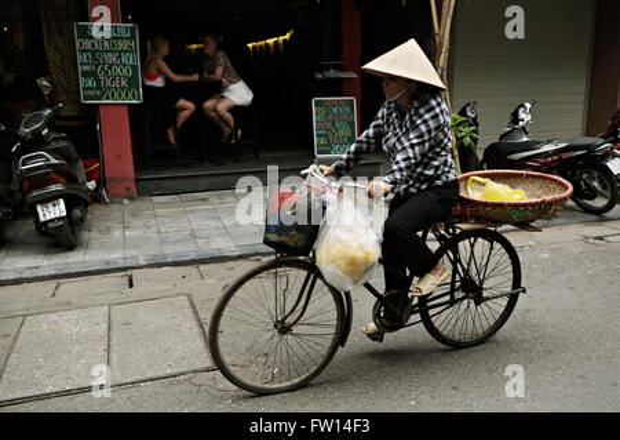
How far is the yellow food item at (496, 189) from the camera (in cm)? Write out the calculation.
Opposite edges: (465, 185), (527, 197)
Actual size: about 38.9 cm
Size in the image = sqrt((527 - 465)^2 + (197 - 185)^2) = 63 px
Focal length: about 600 px
Distance from the camera = focal length * actual size / size in the image = 600 * 38.9 / 63 = 370.5 cm
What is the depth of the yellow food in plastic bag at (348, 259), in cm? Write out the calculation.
Opposite edges: (319, 241), (376, 263)
Actual size: about 31.2 cm
Size in the image = sqrt((376 - 319)^2 + (263 - 241)^2) = 61 px
Distance from the camera = focal length * actual size / size in the image = 600 * 31.2 / 61 = 306.9 cm
